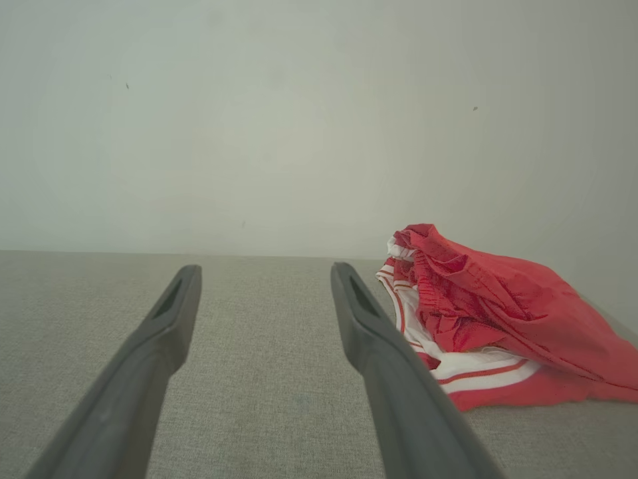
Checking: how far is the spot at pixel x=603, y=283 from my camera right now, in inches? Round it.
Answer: 26 in
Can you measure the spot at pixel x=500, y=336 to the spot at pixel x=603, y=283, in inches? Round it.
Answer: 23 in
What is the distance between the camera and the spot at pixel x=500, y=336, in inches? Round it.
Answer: 10 in
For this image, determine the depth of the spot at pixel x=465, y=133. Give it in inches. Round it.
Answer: 23 in
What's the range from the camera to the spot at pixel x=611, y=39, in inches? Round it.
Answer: 21 in
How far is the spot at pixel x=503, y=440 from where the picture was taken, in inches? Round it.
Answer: 9 in
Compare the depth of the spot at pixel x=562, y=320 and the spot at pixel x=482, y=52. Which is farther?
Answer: The spot at pixel x=482, y=52
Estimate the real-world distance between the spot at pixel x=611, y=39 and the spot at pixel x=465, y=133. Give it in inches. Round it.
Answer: 9 in
